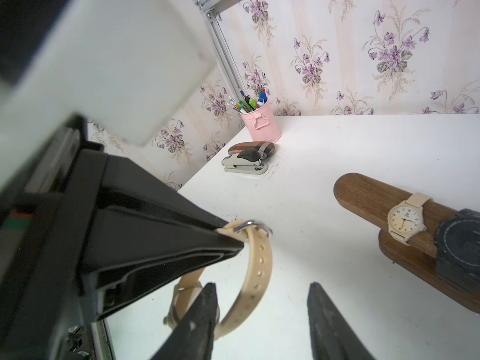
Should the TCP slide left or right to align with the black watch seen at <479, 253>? Right
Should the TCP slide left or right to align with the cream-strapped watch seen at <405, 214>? Right
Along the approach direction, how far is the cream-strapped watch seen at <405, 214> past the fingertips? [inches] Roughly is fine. 5 in
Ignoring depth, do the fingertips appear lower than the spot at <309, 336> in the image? No
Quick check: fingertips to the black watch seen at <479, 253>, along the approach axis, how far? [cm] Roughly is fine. 7 cm
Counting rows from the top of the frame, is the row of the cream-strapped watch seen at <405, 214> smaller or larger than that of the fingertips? Smaller
